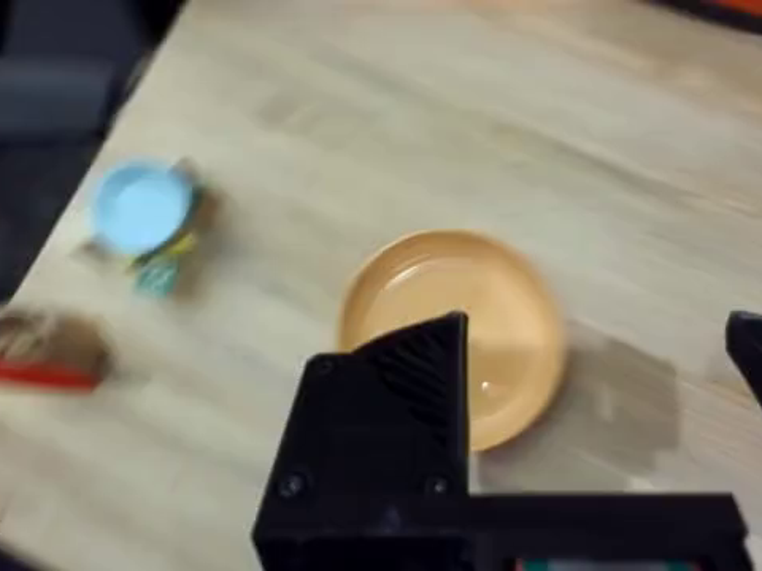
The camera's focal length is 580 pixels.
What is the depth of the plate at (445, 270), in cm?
47.2
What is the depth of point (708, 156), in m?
0.51
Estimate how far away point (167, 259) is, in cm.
48.9
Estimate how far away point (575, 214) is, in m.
0.50
